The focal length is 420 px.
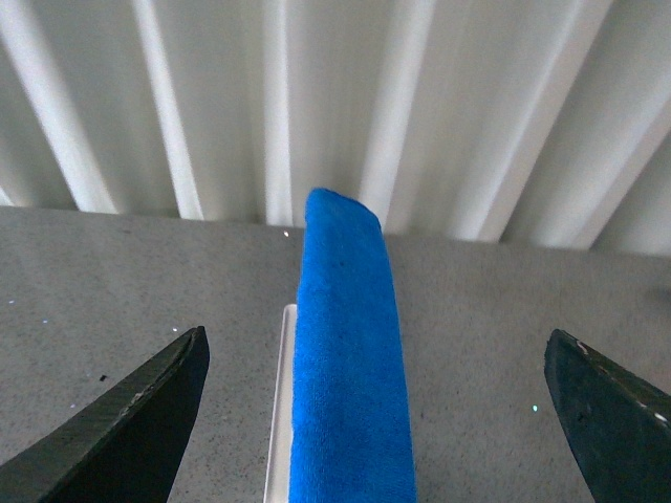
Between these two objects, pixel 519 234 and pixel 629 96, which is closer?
pixel 629 96

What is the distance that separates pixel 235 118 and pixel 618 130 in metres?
0.507

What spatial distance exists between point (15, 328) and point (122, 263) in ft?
0.464

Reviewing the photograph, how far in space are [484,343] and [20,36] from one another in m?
0.645

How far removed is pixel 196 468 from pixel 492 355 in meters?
0.352

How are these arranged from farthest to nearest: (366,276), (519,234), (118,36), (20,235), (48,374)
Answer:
(519,234) → (20,235) → (118,36) → (48,374) → (366,276)

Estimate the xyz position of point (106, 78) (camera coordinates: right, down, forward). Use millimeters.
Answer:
(-295, -232, 533)

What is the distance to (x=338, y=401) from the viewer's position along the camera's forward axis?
0.292 m

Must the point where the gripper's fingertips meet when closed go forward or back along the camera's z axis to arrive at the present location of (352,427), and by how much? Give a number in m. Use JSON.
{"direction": "forward", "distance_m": 0.186}

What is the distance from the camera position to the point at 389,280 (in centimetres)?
42.5

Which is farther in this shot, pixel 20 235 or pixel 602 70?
pixel 20 235

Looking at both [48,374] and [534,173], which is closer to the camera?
[48,374]

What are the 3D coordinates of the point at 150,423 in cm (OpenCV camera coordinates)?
(-3.3, 3.0, 7.4)

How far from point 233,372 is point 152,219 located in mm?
316

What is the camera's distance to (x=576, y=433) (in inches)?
3.49

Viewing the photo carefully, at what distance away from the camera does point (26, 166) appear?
2.050 feet

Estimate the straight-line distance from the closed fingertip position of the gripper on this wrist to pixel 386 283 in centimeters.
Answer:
32.0

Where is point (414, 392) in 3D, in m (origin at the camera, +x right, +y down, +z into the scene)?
(0.088, 0.149, 0.463)

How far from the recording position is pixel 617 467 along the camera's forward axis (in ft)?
0.256

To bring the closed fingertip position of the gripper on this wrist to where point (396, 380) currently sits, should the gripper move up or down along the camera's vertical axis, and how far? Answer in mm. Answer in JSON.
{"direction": "down", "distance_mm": 79}

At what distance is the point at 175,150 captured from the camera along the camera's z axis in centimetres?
56.0

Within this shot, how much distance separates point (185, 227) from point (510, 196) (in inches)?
19.43

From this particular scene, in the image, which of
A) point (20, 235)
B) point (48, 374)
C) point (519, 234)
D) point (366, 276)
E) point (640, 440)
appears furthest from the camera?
point (519, 234)

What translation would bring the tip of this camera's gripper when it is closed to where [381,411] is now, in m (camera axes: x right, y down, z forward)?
(0.025, 0.093, 0.210)

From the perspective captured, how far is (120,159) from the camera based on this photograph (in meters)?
0.609

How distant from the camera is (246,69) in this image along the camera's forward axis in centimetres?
52.0

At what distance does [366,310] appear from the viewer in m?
0.370
